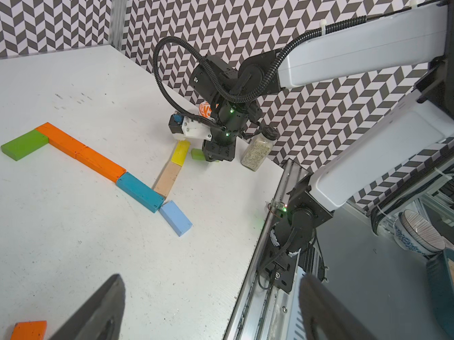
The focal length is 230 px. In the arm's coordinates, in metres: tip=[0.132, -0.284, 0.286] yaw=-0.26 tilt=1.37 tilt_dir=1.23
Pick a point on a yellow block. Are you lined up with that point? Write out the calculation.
Yellow block: pixel (179, 156)
Spot straight below the gripper: below the picture
Offset right in the picture ~ 0.045 m
Offset up in the picture ~ 0.359 m
Picture right, in the arm's axes = (cos(yaw), sin(yaw)) = (cos(-0.26), sin(-0.26)) = (0.966, -0.257)
Picture up, in the arm's axes = (-sin(yaw), cos(yaw)) = (0.257, 0.966)
Move = offset right * picture right + offset up * picture up = 0.045 * (0.966, -0.257) + 0.359 * (0.257, 0.966) = (0.136, 0.335) m
New position = tip + move = (0.132, -0.284) + (0.136, 0.335) = (0.268, 0.051) m
Length of the move = sqrt(0.136**2 + 0.335**2) = 0.362 m
Lined up (within 0.02 m)? 0.362 >= 0.02, so no
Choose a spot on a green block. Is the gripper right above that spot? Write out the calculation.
Green block: pixel (31, 141)
Spot straight below the gripper: below the picture
Offset right in the picture ~ -0.226 m
Offset up in the picture ~ 0.282 m
Picture right, in the arm's axes = (cos(yaw), sin(yaw)) = (cos(-0.26), sin(-0.26)) = (0.966, -0.257)
Picture up, in the arm's axes = (-sin(yaw), cos(yaw)) = (0.257, 0.966)
Move = offset right * picture right + offset up * picture up = -0.226 * (0.966, -0.257) + 0.282 * (0.257, 0.966) = (-0.146, 0.330) m
New position = tip + move = (0.132, -0.284) + (-0.146, 0.330) = (-0.014, 0.046) m
Length of the move = sqrt((-0.146)**2 + 0.330**2) = 0.361 m
Lined up (within 0.02 m)? 0.361 >= 0.02, so no
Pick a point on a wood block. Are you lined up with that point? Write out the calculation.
Wood block: pixel (165, 182)
Spot straight below the gripper: below the picture
Offset right in the picture ~ 0.023 m
Offset up in the picture ~ 0.278 m
Picture right, in the arm's axes = (cos(yaw), sin(yaw)) = (cos(-0.26), sin(-0.26)) = (0.966, -0.257)
Picture up, in the arm's axes = (-sin(yaw), cos(yaw)) = (0.257, 0.966)
Move = offset right * picture right + offset up * picture up = 0.023 * (0.966, -0.257) + 0.278 * (0.257, 0.966) = (0.094, 0.263) m
New position = tip + move = (0.132, -0.284) + (0.094, 0.263) = (0.226, -0.021) m
Length of the move = sqrt(0.094**2 + 0.263**2) = 0.279 m
Lined up (within 0.02 m)? 0.279 >= 0.02, so no
